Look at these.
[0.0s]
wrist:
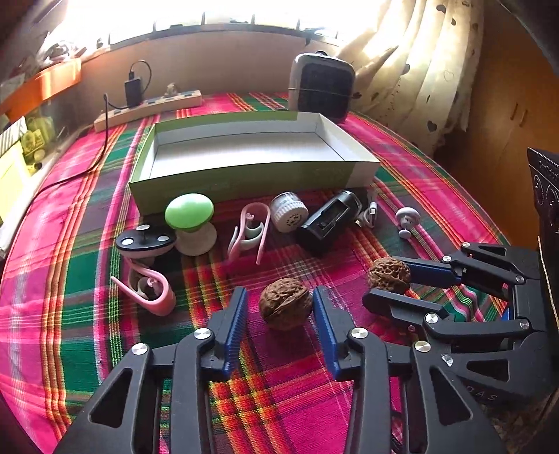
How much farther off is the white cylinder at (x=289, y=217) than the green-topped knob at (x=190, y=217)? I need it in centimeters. around 2.7 centimeters
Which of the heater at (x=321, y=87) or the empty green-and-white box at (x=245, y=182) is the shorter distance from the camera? the empty green-and-white box
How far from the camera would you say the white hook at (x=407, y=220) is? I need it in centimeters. around 17.9 centimeters
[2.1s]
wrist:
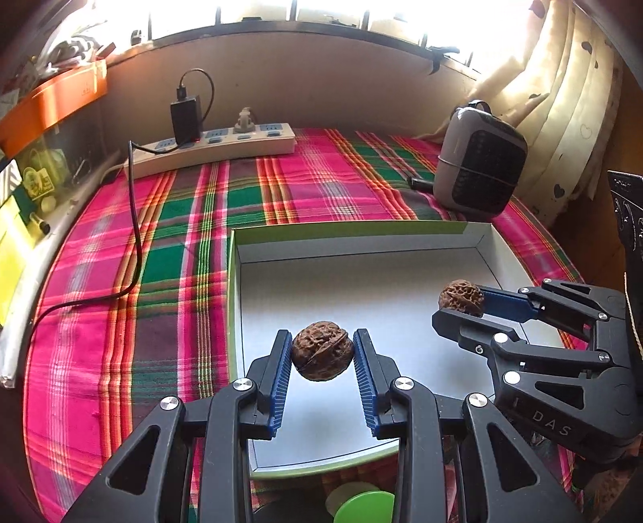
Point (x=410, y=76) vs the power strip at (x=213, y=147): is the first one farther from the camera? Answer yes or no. yes
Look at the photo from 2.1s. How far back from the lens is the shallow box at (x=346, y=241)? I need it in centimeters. around 18.6 centimeters
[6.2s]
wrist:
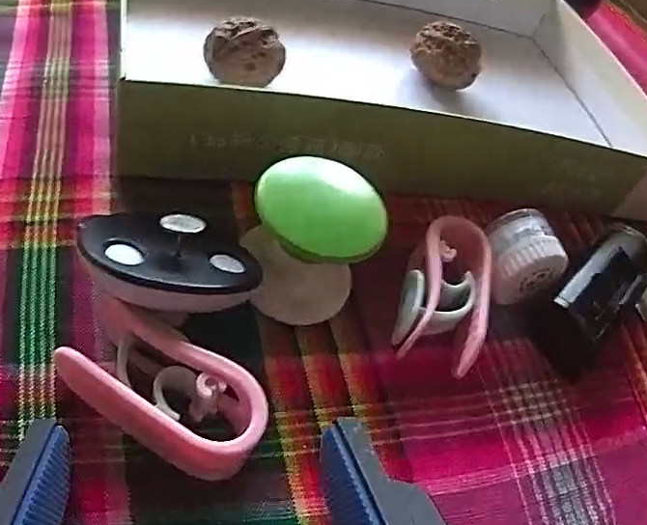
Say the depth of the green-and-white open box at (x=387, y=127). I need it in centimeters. around 17.4 centimeters
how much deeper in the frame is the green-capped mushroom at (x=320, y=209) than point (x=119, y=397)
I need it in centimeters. around 3.0 centimeters
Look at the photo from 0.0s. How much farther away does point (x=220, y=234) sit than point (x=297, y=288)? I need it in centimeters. around 4.5 centimeters
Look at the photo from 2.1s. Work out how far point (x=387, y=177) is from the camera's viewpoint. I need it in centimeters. around 30.7 centimeters
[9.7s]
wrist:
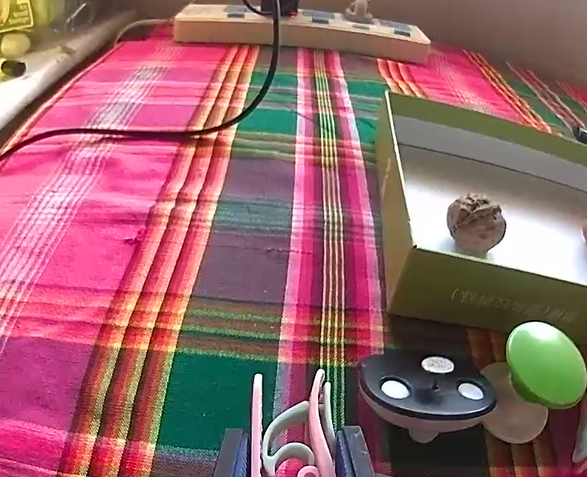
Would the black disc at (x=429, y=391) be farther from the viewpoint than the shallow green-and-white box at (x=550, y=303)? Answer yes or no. no
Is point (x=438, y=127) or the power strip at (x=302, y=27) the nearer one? point (x=438, y=127)
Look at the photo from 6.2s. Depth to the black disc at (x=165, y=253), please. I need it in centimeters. around 13.6 centimeters
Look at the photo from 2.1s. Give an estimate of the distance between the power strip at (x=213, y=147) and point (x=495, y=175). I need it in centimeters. around 35.5 centimeters
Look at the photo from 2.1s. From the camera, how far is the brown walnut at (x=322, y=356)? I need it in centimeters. around 10.5 centimeters
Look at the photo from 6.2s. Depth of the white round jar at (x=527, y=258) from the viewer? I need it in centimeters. around 16.8 centimeters
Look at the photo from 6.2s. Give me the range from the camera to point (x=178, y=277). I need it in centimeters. around 12.8 centimeters
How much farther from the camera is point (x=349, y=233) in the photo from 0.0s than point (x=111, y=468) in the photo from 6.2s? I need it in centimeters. 5.9 centimeters
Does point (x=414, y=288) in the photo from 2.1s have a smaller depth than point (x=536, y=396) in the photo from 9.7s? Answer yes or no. no
